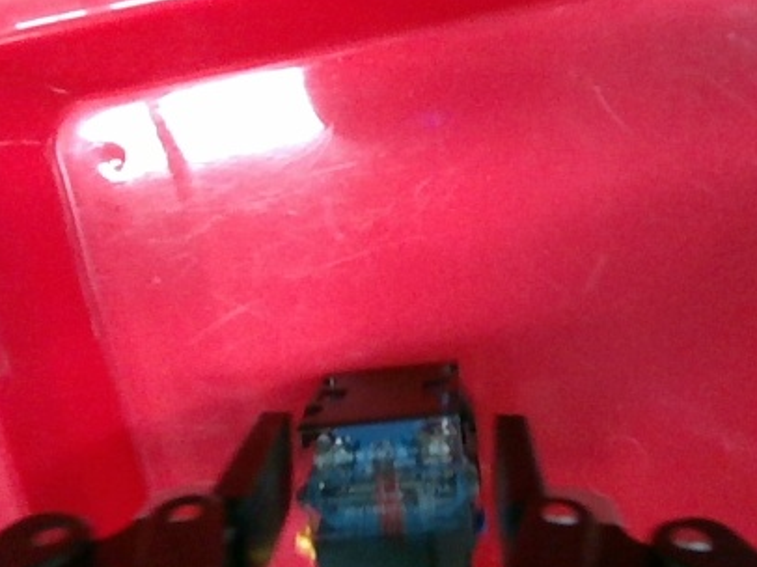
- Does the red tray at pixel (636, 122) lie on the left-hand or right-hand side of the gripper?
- Right, that's it.
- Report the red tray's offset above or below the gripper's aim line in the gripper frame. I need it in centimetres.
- 8.2 centimeters up in the wrist view.
